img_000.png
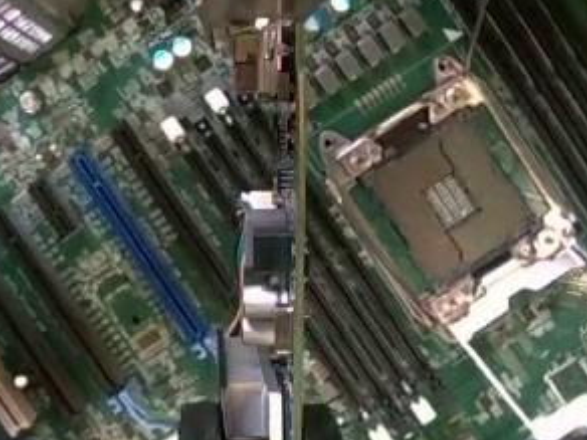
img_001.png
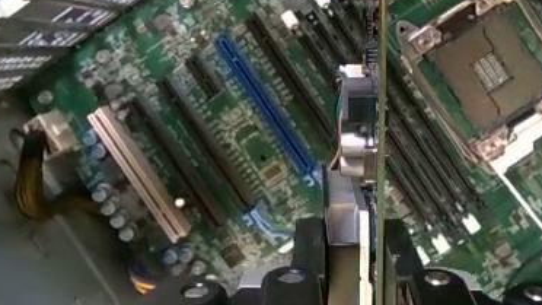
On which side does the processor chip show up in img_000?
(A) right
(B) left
(A) right

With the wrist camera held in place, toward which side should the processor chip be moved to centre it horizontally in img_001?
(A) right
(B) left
(B) left

